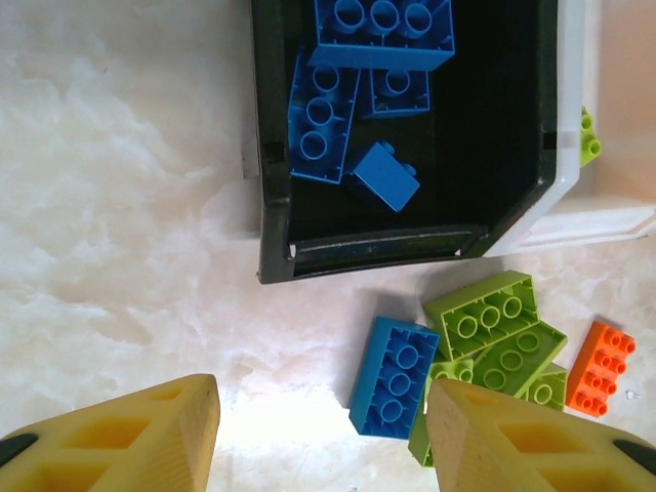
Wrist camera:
Prompt: The blue lego @ (387, 394) and the larger lime green brick @ (484, 313), which one is more close to the robot fingers?
1) the blue lego 2) the larger lime green brick
Response: 1) the blue lego

Prompt: What's the left/right, up/down, in/out move that gets the jaws onto the black rectangular plastic bin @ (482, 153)?
1) left 75 mm, then down 29 mm, then forward 125 mm 2) right 75 mm, then down 29 mm, then forward 125 mm 3) right 75 mm, then up 29 mm, then forward 125 mm 4) left 75 mm, then up 29 mm, then forward 125 mm
Response: 3) right 75 mm, then up 29 mm, then forward 125 mm

Prompt: Is my end effector aligned on the blue brick @ (322, 97) inside 34 mm?
1) Yes 2) No
Response: 2) No

